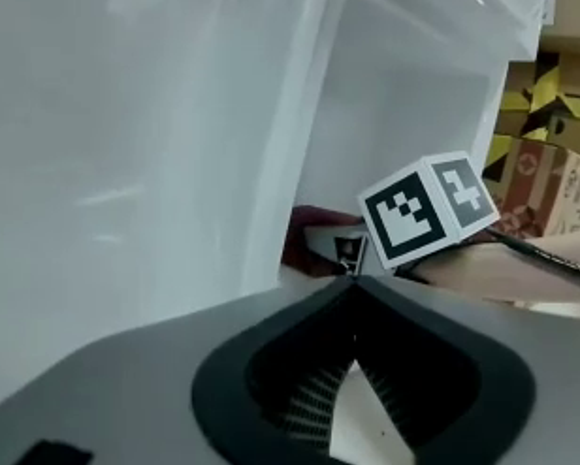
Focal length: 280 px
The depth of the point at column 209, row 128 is 14.4 centimeters.
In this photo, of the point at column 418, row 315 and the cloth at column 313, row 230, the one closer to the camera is the point at column 418, row 315.
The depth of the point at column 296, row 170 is 18.9 centimeters.
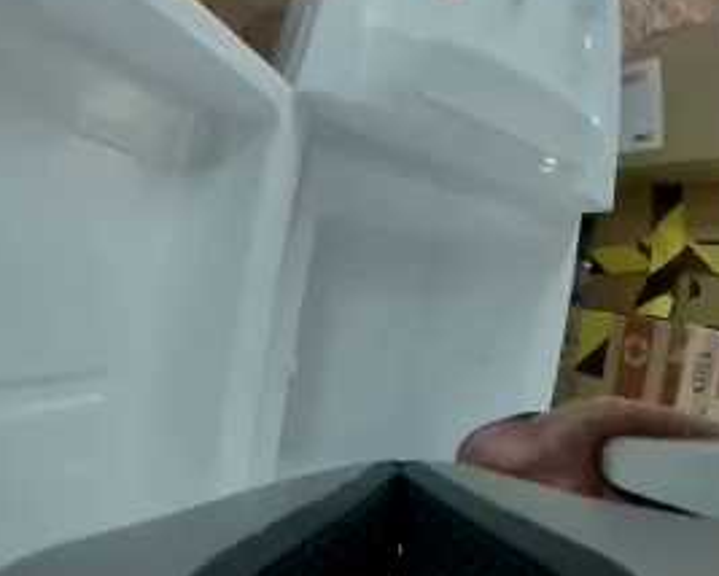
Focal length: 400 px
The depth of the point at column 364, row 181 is 28.6 centimeters.
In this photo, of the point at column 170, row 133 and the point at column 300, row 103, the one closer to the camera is the point at column 170, row 133.
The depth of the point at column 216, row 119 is 19.5 centimeters.
